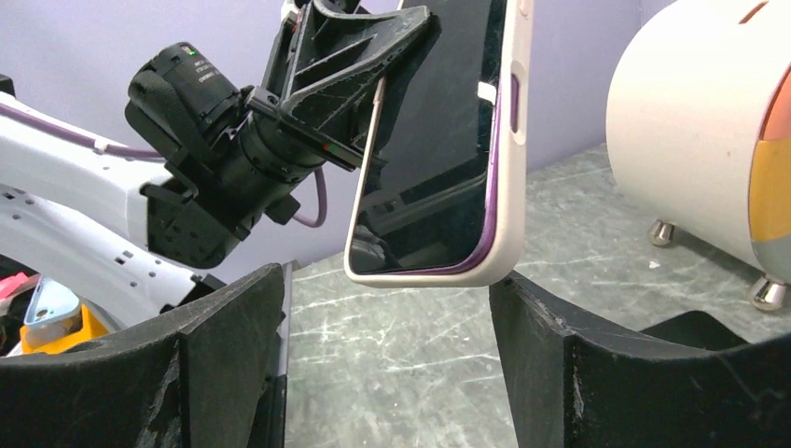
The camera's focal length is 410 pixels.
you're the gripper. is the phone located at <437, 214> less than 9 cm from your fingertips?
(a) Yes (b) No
a
